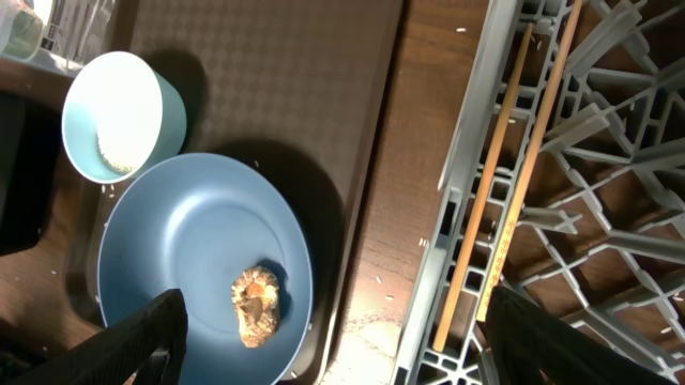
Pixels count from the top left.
To line up with the blue plate at x=203, y=224, the gripper must shift left.
The horizontal offset in the image from the tool tip to the light-blue cup at x=120, y=96 is 222 millimetres left.
To be level with the blue plate at x=203, y=224, the gripper must still advance 209 millimetres.
Projected onto the approach axis, the distance from the fingertips to the light-blue cup at x=120, y=96 comes to 281 millimetres.
